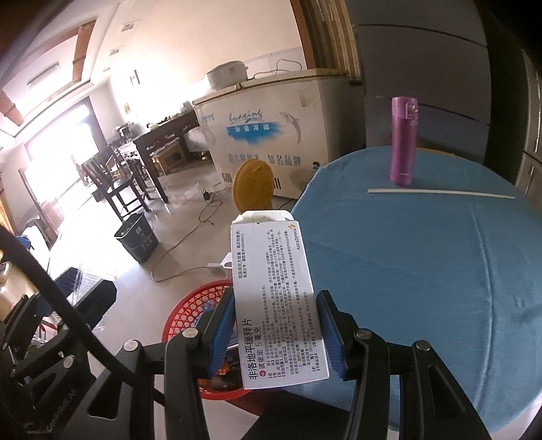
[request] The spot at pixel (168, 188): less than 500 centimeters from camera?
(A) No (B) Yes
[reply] B
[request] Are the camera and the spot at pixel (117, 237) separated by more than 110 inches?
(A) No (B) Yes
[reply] A
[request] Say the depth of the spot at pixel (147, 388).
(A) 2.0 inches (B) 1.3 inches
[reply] A
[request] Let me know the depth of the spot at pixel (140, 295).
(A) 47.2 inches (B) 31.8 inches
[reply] A
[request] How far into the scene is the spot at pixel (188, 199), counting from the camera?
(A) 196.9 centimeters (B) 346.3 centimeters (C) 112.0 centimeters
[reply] A
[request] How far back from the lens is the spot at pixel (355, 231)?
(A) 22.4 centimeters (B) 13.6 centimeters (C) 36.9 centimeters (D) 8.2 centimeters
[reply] C
